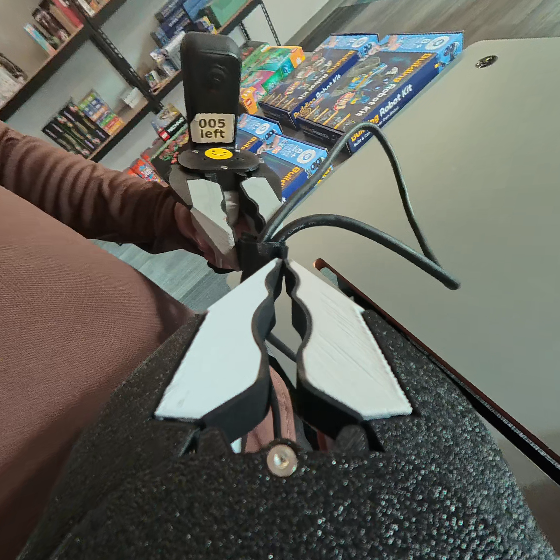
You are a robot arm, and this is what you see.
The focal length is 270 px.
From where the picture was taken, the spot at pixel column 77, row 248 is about 23 centimetres away.
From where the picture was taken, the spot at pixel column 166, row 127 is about 120 centimetres away.
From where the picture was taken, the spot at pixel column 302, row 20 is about 303 centimetres away.
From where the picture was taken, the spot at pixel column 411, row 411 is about 6 centimetres away.
